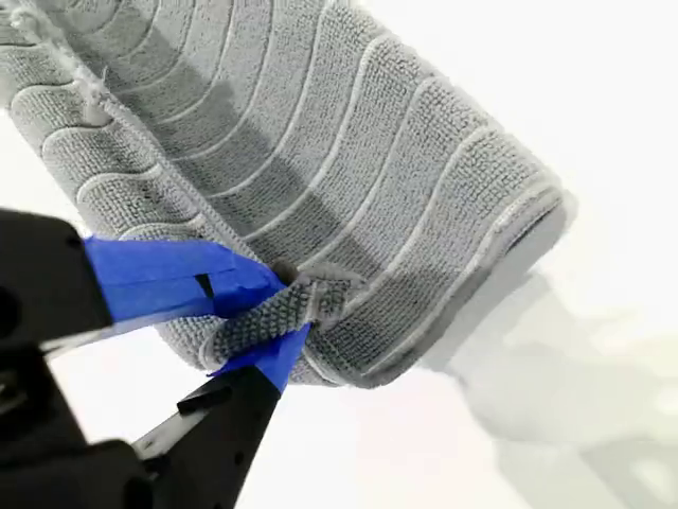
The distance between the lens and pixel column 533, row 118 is 0.150 meters.
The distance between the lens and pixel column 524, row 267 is 0.161 meters.
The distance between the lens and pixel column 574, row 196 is 0.148 meters.
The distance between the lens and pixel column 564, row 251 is 0.153 meters.
